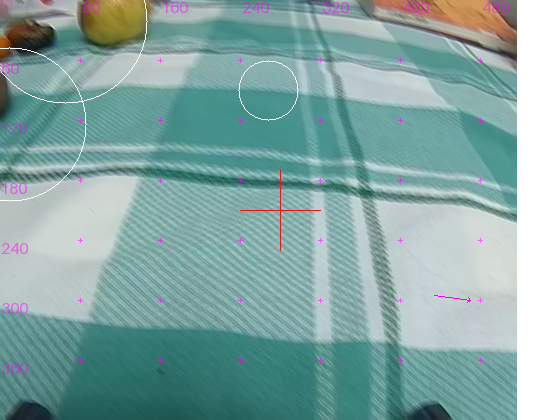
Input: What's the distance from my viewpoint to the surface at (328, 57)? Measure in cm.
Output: The surface at (328, 57) sits about 31.6 centimeters away.
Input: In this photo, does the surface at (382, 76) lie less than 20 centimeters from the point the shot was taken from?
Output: no
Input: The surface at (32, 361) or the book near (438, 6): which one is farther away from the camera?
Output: That would be the book near (438, 6).
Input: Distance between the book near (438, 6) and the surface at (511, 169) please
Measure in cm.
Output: Close to 36.5 centimeters.
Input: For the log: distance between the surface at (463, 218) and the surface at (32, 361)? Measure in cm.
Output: My estimate is 18.1 centimeters.
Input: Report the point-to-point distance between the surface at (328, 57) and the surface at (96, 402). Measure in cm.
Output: Around 29.5 centimeters.
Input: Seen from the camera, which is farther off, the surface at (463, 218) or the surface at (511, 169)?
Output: The farther one is the surface at (511, 169).
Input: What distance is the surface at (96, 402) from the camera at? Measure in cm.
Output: 10.2 centimeters from the camera.
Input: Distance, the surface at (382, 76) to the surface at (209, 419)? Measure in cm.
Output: Looks like 27.2 centimeters.
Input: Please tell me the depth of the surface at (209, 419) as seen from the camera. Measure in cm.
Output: Looks like 10.1 centimeters.
